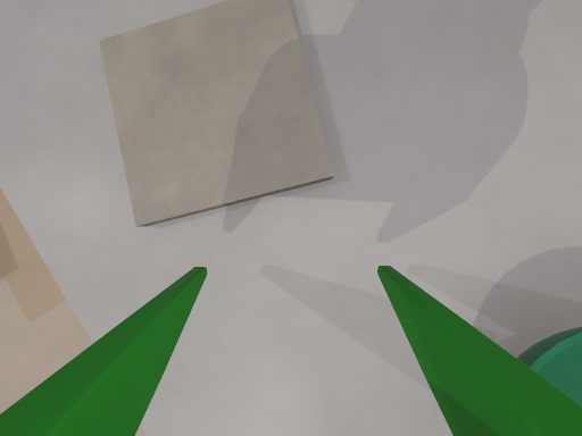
[request] I want to know how far the tile at 214,109 is from the camera. Reply in plain English.
[reply] 13 cm from the camera.
[request] Can you tell how far the surface at 335,172 is from the camera? Reply in plain English.
[reply] 13 cm or so.
[request] Camera distance of the surface at 237,268? Reply in plain English.
[reply] Roughly 13 cm from the viewpoint.
[request] What's the distance from my viewpoint to the surface at 42,198? Reply in plain English.
[reply] I'd estimate 15 cm.
[request] What's the distance between the tile at 214,109 and the surface at 237,268? Reply in plain English.
[reply] Just about 9 cm.
[request] What distance separates the surface at 374,44 from the camera? Reply in plain English.
[reply] Around 13 cm.
[request] camera to the surface at 277,237 distance pls
Reply in plain English.
[reply] 13 cm, roughly.
[request] How far does the camera sit from the surface at 190,333? Reply in plain English.
[reply] About 13 cm.
